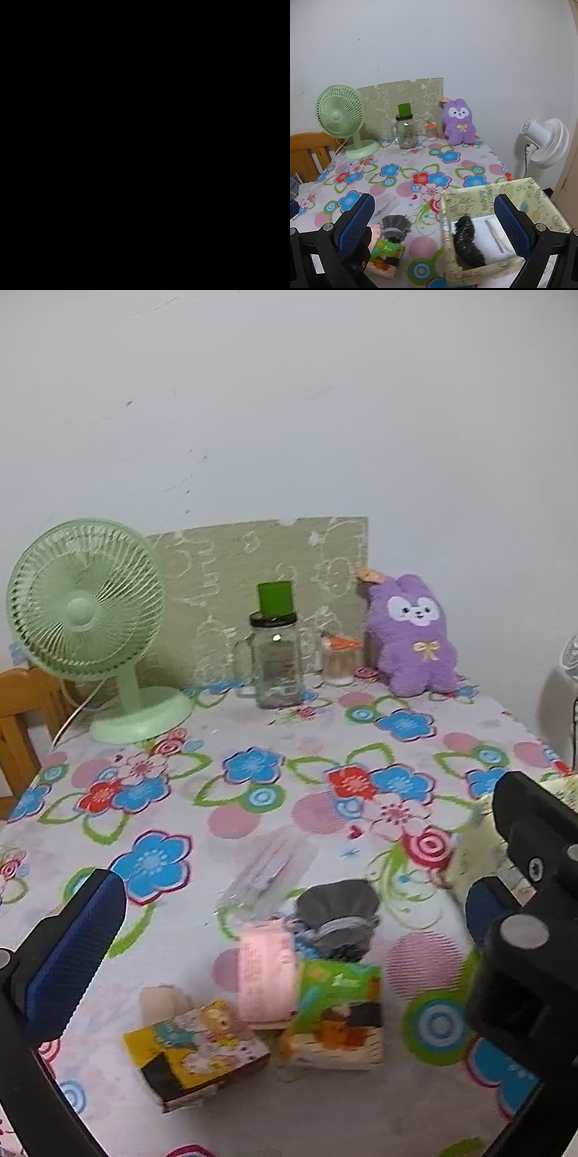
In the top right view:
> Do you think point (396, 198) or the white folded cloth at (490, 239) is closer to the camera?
white folded cloth at (490, 239)
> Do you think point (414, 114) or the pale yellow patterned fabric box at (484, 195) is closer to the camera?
pale yellow patterned fabric box at (484, 195)
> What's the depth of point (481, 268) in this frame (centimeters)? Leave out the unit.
12.1
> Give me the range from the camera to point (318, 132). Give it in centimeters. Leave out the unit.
66.5
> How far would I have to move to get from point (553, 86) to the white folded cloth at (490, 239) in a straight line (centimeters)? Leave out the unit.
97.3
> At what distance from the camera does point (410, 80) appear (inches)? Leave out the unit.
25.5
